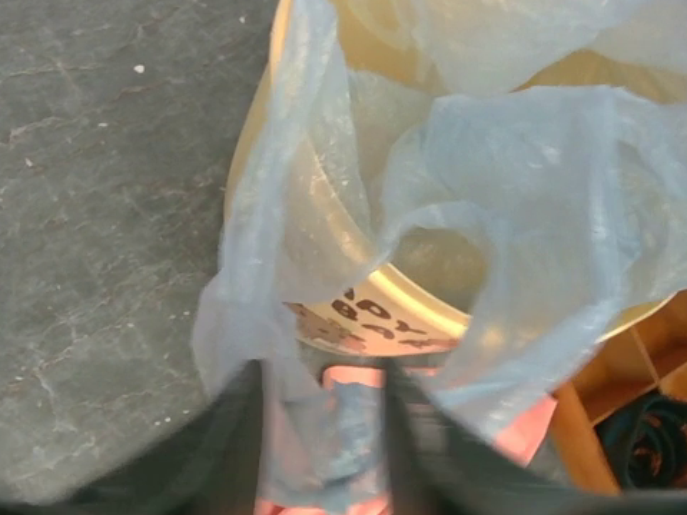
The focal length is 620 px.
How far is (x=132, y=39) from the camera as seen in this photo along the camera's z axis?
483 millimetres

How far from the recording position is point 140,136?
0.468 m

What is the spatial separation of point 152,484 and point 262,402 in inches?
1.76

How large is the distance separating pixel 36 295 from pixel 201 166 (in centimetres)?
15.2

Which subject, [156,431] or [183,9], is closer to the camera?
[156,431]

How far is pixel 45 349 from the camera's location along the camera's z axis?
1.352ft

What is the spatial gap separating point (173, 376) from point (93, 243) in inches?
4.38

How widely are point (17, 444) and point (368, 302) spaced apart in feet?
0.894

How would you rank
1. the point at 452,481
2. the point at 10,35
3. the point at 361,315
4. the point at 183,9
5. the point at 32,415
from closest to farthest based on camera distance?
the point at 452,481
the point at 361,315
the point at 32,415
the point at 10,35
the point at 183,9

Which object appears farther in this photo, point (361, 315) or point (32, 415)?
point (32, 415)

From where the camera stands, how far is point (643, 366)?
529 millimetres

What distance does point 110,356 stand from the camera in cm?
42.5

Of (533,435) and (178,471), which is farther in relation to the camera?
(533,435)

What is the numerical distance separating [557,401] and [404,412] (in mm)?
448

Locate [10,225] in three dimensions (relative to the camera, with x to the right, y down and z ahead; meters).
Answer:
(-0.230, -0.022, 0.422)

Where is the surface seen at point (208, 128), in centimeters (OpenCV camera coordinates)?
(-10.6, -10.1, 48.8)

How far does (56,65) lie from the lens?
45.9 centimetres

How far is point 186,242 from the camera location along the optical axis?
0.462 meters

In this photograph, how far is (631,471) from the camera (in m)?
0.496

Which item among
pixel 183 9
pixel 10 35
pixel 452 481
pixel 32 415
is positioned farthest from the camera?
pixel 183 9

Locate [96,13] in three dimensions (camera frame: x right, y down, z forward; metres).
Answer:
(-0.189, -0.186, 0.478)

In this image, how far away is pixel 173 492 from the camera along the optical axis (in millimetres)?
70

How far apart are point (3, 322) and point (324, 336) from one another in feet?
0.709
